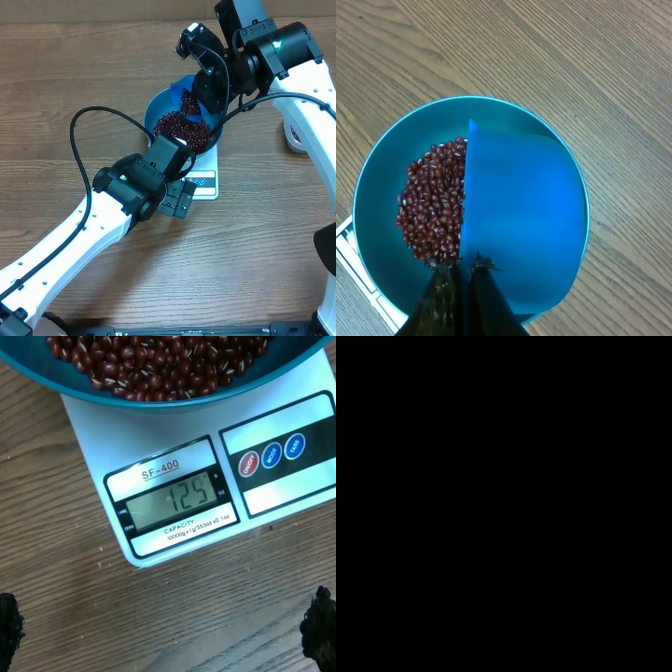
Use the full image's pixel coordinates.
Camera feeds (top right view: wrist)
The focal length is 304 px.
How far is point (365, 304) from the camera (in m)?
0.314
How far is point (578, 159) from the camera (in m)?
0.309
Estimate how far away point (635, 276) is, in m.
0.292
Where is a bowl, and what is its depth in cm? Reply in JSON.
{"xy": [364, 205], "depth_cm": 23.0}
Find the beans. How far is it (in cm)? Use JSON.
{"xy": [435, 202], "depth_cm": 26.5}
